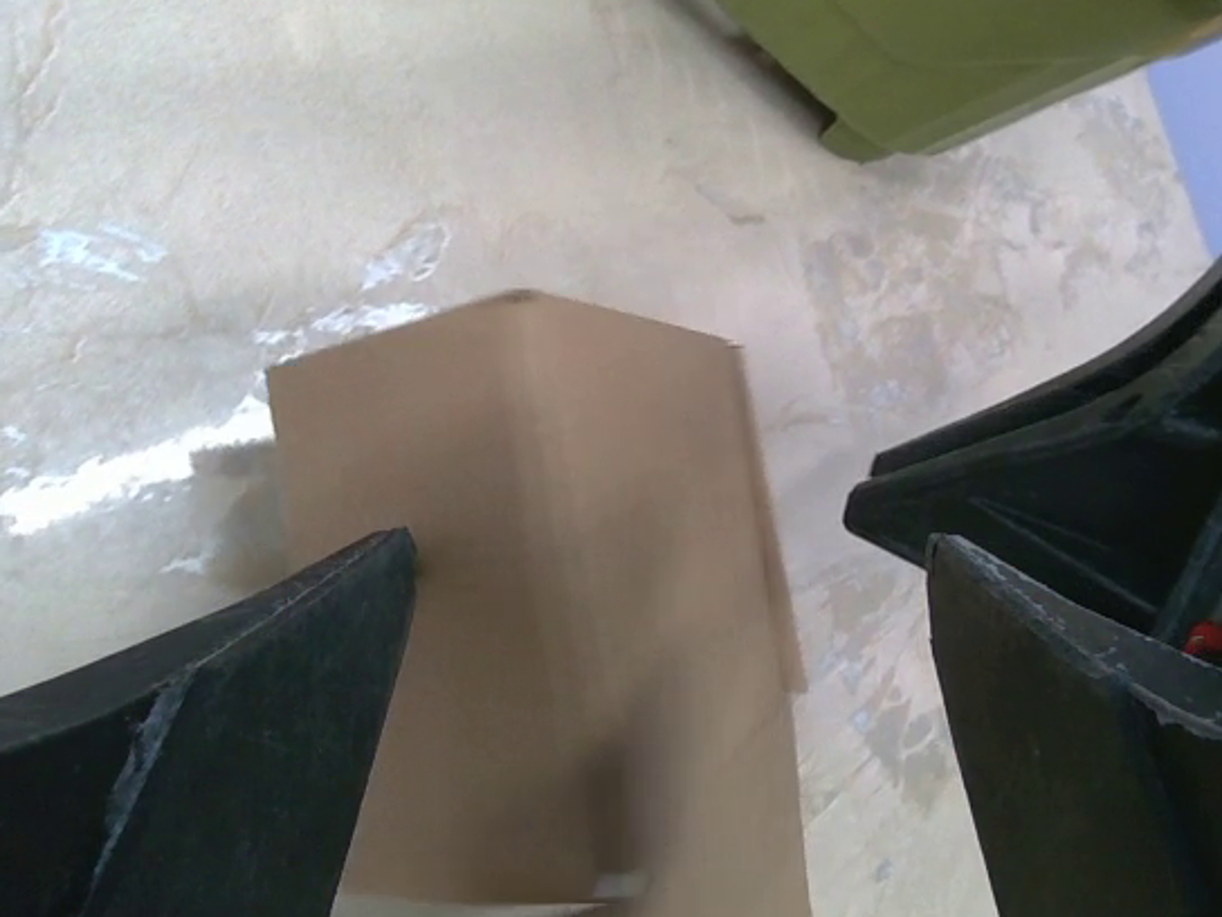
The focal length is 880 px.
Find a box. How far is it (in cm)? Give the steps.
Pixel: (589, 727)
Edges: (496, 296), (593, 900)
Apparent size = sqrt((593 - 496)^2 + (900 - 296)^2) = 612 px
True size: about 10.1 cm
Depth = focal length * true size / apparent size = 880 * 10.1 / 612 = 14.5 cm
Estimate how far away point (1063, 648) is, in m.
0.094
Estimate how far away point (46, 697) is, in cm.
8.0
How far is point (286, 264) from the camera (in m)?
0.229
